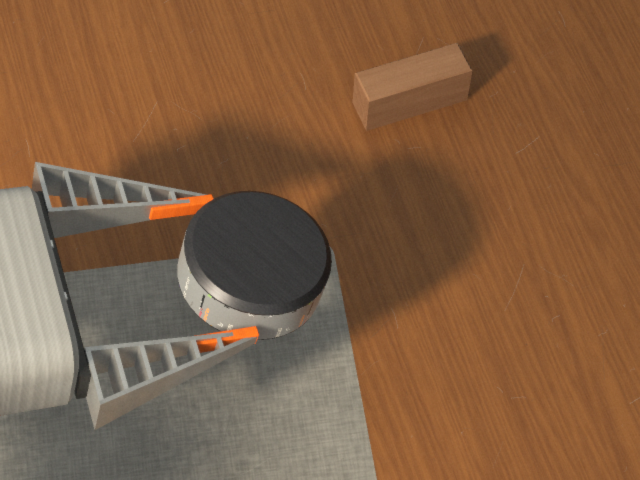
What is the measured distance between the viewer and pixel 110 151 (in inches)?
41.84

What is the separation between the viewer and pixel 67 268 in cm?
101.5

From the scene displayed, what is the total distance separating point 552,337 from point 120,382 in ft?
1.007

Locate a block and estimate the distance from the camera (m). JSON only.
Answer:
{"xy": [411, 86], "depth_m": 1.053}

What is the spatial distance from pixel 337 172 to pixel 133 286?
0.524 feet

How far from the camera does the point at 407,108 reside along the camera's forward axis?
1071mm

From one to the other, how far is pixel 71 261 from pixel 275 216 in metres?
0.182

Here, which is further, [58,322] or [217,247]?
[217,247]

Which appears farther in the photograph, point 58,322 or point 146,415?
point 146,415

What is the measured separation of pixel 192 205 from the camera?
907 millimetres

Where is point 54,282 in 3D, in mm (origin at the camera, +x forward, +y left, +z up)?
(827, 140, -22)

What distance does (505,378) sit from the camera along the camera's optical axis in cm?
98.3

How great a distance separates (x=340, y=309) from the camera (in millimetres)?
1005

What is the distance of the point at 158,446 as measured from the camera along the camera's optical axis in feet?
3.126

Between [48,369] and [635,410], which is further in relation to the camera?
[635,410]

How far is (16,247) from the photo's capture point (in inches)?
32.83

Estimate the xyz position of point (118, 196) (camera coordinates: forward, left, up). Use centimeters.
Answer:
(90.1, 11.6, 2.5)

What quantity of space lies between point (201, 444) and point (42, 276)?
0.594ft
